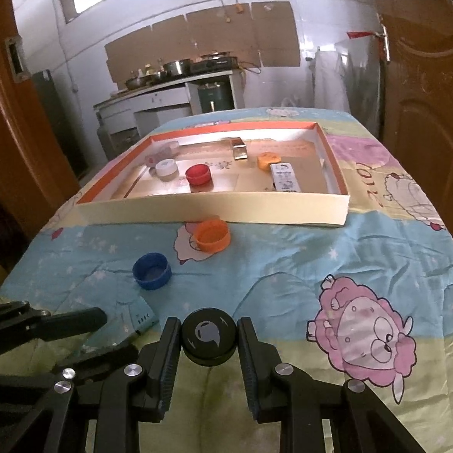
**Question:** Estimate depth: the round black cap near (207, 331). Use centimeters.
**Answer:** 11.5

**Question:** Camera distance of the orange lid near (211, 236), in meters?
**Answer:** 0.201

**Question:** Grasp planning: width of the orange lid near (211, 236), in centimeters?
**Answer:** 2.9

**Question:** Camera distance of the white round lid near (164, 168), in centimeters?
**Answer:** 30.0

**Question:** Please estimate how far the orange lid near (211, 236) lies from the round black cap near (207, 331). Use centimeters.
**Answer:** 10.3

